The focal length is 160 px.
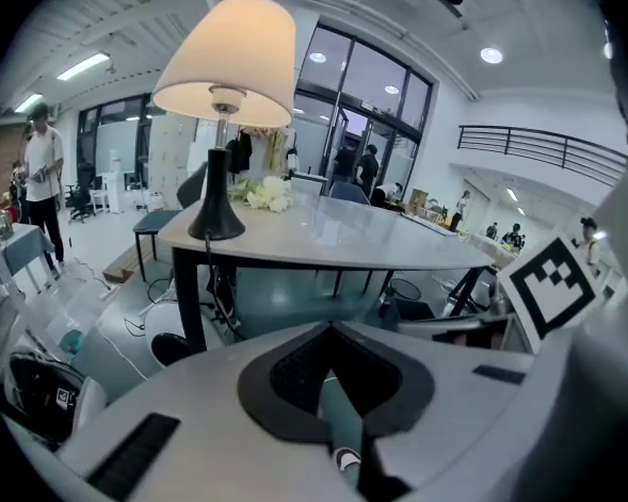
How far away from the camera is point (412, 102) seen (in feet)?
9.289

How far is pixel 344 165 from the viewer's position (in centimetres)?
326.7

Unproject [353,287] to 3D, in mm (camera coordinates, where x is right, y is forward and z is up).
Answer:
(345, 1385, -323)

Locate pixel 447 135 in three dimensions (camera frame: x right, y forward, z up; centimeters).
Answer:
(370.0, 304.4, 323.4)

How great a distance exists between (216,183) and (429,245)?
0.559 m

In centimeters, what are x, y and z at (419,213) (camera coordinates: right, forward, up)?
(270.8, 360.1, 95.0)

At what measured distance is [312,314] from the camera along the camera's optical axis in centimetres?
104.8

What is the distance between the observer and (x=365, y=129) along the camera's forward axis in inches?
120.10

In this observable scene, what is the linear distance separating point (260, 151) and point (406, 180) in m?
3.782

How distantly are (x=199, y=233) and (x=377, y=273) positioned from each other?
170.5cm

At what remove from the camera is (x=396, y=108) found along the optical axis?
2.870m

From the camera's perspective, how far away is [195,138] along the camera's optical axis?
6.711 feet

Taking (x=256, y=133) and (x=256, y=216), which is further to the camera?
(x=256, y=133)

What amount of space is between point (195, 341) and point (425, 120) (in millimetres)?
5651

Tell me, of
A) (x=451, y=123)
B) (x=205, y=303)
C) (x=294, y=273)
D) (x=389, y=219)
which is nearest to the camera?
(x=205, y=303)

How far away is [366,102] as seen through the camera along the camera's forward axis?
2.700m

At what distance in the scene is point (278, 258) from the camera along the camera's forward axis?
0.231 meters

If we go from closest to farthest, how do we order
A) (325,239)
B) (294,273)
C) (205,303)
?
(325,239) < (205,303) < (294,273)

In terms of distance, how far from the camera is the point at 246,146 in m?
2.507

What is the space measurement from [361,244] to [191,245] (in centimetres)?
30.5

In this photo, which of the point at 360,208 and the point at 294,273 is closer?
the point at 360,208

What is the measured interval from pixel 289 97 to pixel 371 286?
149.7 centimetres
